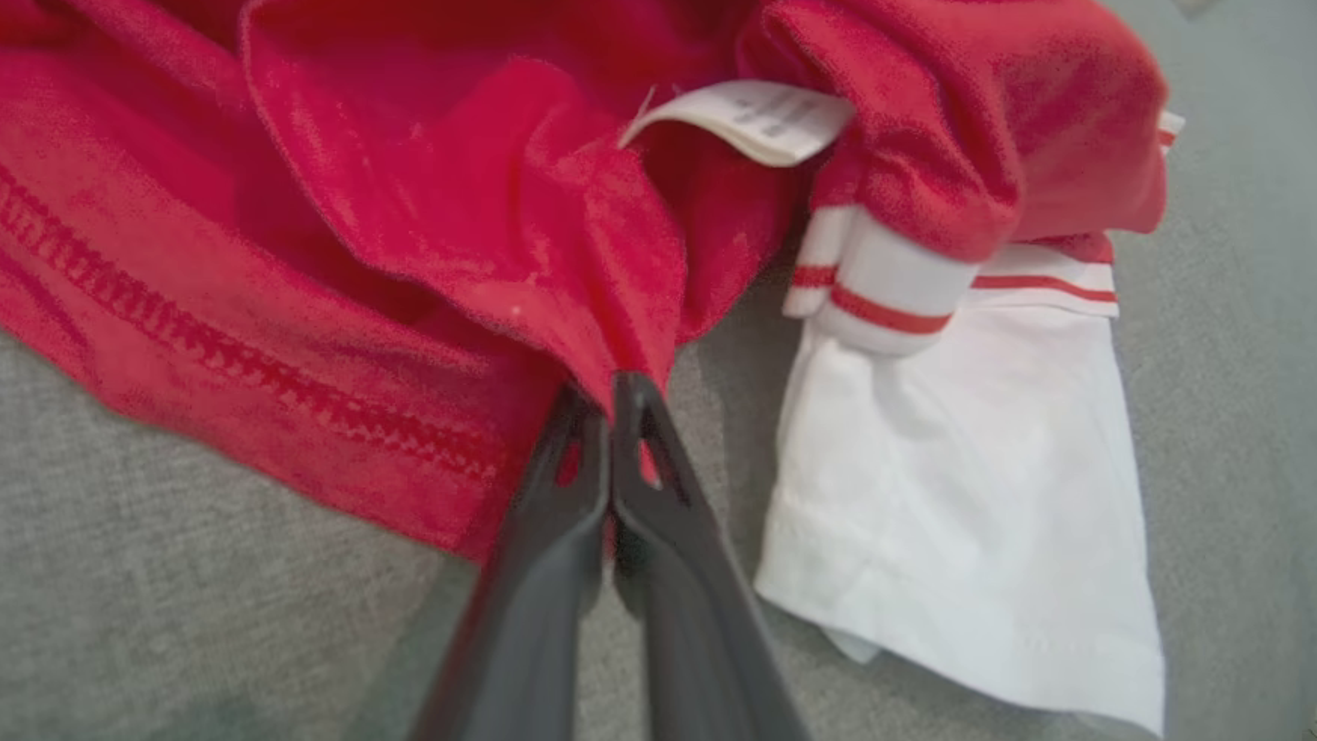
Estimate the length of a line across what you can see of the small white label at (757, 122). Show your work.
Real size ≈ 2.6 cm
Endpoints: (659, 106), (838, 135)
Apparent size = √((838 - 659)² + (135 - 106)²) = 181 px
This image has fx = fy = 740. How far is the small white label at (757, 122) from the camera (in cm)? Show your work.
Depth = focal length · real size / apparent size = 740 · 2.6 / 181 = 10.6 cm
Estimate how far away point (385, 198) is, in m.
0.106
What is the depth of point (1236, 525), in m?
0.225
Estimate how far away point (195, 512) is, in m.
0.095
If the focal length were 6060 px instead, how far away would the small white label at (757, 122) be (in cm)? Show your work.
Depth = focal length · real size / apparent size = 6060 · 2.6 / 181 = 87.0 cm
